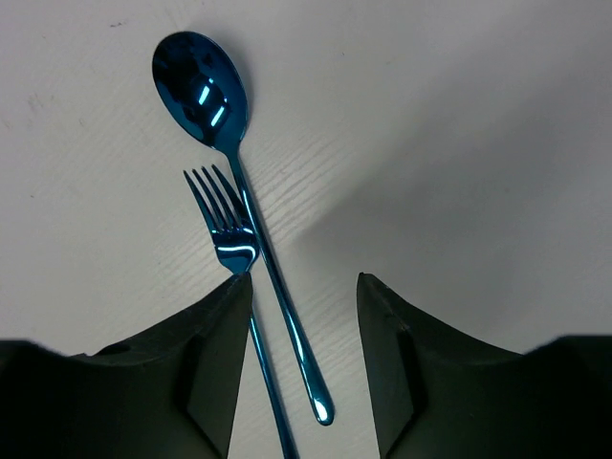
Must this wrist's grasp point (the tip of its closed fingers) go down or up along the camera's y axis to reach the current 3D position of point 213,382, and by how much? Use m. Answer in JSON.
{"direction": "down", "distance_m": 0.017}

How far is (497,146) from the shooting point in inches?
6.69

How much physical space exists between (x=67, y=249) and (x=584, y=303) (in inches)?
10.83

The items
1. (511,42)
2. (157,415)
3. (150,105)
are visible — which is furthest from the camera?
(150,105)

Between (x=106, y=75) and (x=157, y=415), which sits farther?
(x=106, y=75)

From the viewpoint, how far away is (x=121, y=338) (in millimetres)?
222

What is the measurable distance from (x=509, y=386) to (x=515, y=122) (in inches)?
6.22

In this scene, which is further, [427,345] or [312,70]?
[312,70]

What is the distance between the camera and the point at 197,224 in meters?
0.202

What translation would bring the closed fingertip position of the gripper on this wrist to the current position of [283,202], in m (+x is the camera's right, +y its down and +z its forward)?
(-0.010, -0.034, 0.043)

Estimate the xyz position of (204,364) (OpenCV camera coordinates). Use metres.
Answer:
(-0.022, 0.031, 0.084)

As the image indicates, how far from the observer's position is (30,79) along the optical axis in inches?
8.11

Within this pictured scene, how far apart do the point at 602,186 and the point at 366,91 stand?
113 mm

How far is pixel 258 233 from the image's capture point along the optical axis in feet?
0.634

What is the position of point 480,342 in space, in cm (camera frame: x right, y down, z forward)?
(3.7, 2.4, 7.8)

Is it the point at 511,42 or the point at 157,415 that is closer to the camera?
the point at 157,415

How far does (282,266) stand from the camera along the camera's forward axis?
0.198 metres

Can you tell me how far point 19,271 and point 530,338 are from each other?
11.39 inches

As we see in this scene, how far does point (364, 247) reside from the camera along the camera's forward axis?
188 millimetres

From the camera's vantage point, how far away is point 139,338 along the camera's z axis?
0.083m

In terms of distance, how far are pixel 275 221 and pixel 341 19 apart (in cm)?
10.1

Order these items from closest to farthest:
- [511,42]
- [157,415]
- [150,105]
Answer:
[157,415] < [511,42] < [150,105]

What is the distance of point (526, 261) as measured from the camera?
17.6 cm

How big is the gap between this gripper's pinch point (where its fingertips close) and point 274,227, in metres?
0.053

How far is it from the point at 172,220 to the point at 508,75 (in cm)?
17.8

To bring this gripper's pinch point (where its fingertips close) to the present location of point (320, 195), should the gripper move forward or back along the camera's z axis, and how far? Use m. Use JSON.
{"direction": "forward", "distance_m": 0.039}

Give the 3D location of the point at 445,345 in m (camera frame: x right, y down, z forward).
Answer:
(0.029, 0.024, 0.075)
